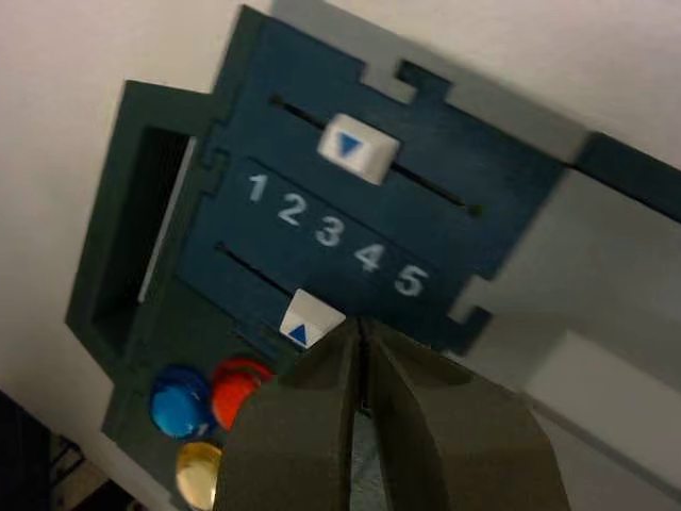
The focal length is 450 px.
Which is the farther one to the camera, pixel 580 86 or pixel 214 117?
pixel 580 86

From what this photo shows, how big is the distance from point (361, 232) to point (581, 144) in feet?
0.214

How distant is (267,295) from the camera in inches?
6.37

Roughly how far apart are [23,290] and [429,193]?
14.13 inches

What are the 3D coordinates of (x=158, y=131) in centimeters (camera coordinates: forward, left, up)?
(17.3, 7.0, 4.8)

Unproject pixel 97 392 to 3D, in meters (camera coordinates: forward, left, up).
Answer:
(0.344, 0.188, -0.106)

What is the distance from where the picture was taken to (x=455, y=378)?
9.3 centimetres

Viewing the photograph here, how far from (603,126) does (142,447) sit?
244 millimetres

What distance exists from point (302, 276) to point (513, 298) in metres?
0.067

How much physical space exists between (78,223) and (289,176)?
237mm

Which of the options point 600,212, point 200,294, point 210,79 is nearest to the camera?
point 600,212

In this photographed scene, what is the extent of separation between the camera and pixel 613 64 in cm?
18.1

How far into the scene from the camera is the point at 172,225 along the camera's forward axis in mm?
172

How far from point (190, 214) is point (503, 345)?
0.383ft

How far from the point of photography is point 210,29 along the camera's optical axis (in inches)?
9.66

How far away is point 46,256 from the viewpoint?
33.5cm

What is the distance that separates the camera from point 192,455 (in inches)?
7.41

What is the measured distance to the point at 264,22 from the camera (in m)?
0.141

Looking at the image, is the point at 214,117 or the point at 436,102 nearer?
the point at 436,102

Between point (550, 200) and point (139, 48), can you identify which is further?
point (139, 48)

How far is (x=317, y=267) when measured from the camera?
0.499ft

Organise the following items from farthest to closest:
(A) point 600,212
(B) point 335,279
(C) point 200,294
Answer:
(C) point 200,294
(B) point 335,279
(A) point 600,212

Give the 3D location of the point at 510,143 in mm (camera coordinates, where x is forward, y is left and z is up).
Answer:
(122, -46, 30)
